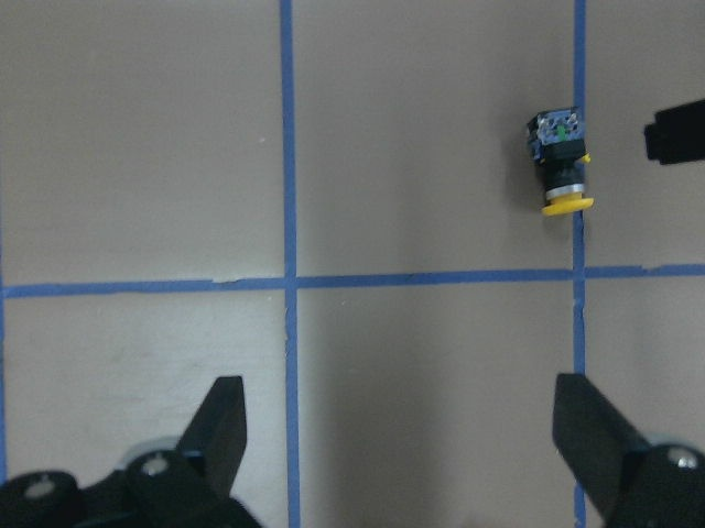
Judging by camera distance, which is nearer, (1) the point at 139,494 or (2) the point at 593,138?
(1) the point at 139,494

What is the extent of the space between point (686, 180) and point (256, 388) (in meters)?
0.40

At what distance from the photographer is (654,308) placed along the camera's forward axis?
0.43 m

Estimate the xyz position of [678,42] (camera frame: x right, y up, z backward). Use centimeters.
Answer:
(26.2, 18.3, -42.4)

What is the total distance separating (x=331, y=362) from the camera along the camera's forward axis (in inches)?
16.61

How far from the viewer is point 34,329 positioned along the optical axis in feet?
1.36

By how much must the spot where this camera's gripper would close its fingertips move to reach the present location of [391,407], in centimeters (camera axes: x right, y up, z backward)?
(1.3, -8.1, -26.5)

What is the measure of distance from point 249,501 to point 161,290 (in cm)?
18.7

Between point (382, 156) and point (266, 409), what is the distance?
22.8 centimetres

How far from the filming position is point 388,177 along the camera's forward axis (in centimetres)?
41.9

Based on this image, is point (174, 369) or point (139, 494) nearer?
point (139, 494)

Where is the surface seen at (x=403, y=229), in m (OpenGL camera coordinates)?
(0.034, 0.027, -0.421)

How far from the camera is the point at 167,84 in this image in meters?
0.41

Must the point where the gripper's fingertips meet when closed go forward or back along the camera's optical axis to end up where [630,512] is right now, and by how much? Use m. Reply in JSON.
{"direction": "back", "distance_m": 0.081}

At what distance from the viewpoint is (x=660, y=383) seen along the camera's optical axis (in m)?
0.43

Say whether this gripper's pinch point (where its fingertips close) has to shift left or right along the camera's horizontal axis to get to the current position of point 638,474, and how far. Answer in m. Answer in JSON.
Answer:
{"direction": "right", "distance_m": 0.042}

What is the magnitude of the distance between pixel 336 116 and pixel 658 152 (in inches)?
9.16

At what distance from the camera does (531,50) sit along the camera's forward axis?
16.57 inches

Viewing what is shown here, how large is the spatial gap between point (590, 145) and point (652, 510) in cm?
39.8

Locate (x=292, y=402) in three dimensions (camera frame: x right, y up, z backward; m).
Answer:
(-0.056, -0.115, -0.422)

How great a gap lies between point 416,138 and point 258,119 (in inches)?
5.07

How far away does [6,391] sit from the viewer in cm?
41.5

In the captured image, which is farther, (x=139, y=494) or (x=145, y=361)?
(x=145, y=361)

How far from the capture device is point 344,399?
0.42m

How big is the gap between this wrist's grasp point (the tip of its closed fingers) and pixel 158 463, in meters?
0.08
